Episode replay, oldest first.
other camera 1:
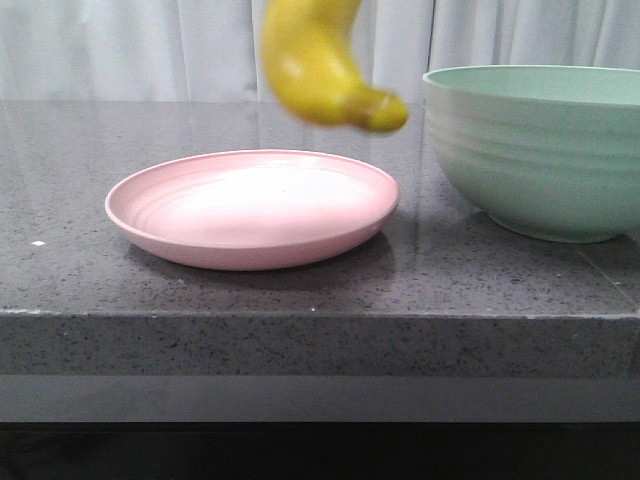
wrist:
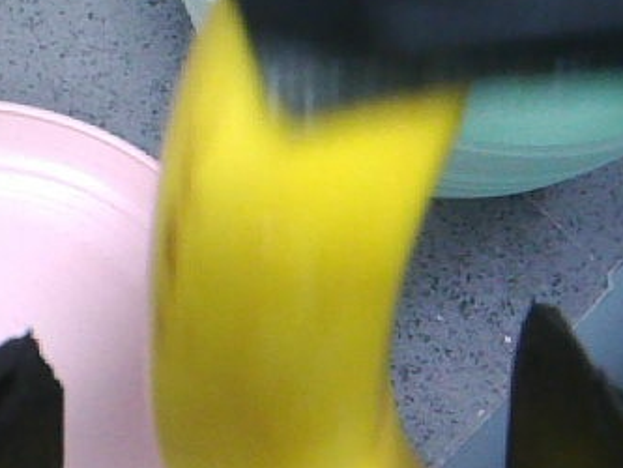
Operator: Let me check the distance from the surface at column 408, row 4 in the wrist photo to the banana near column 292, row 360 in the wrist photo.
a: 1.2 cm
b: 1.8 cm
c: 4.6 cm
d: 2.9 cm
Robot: c
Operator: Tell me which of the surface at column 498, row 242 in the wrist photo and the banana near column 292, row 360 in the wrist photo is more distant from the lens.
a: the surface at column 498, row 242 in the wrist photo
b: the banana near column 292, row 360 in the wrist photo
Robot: a
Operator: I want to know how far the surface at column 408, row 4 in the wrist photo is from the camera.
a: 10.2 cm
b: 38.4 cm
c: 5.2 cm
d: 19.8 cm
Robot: a
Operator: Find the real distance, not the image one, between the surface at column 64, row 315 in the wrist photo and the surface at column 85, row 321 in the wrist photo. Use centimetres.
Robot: 0.7 cm
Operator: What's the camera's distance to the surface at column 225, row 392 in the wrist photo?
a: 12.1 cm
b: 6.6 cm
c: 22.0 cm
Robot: a
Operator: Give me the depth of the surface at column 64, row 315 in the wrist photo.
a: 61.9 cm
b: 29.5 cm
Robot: b
